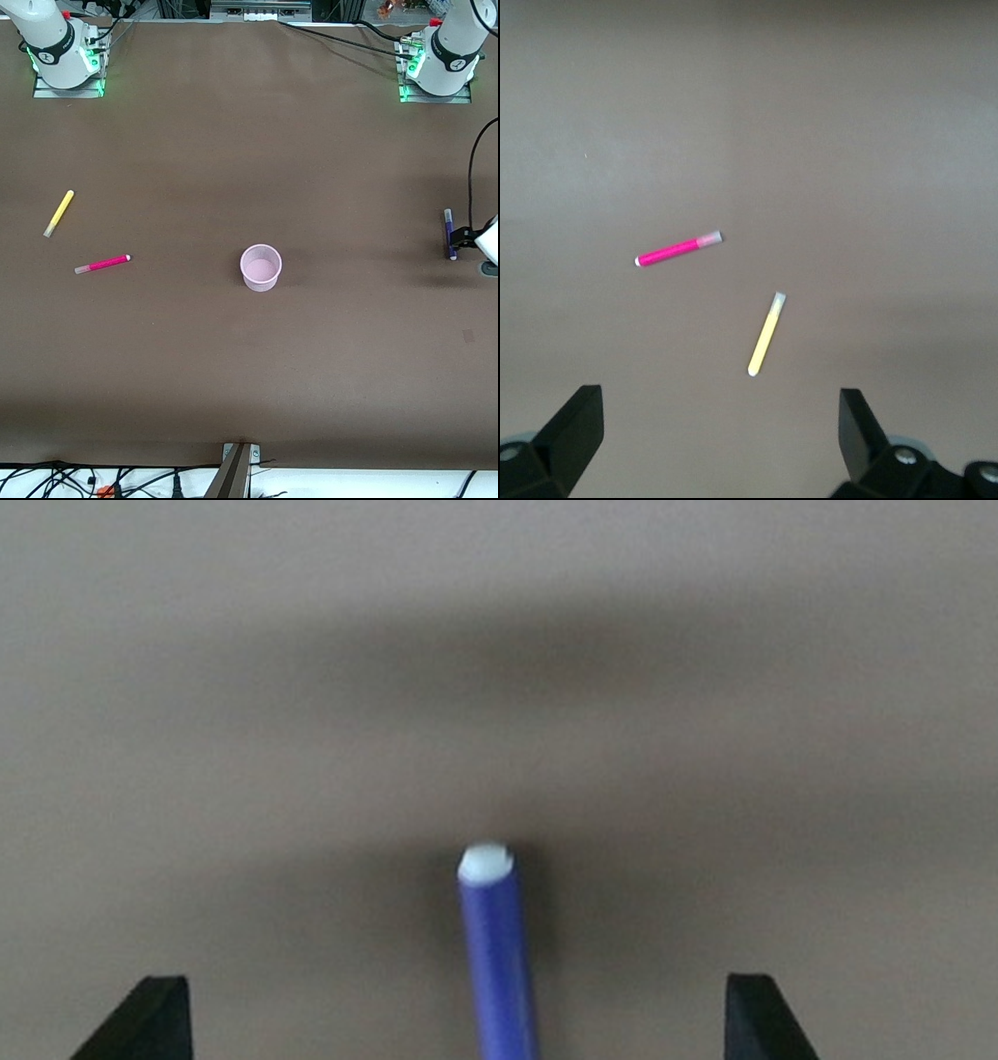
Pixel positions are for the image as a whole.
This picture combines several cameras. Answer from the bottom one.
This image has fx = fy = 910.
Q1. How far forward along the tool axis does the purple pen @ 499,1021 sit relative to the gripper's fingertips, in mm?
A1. 83 millimetres

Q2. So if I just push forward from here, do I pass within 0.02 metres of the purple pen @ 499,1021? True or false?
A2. False

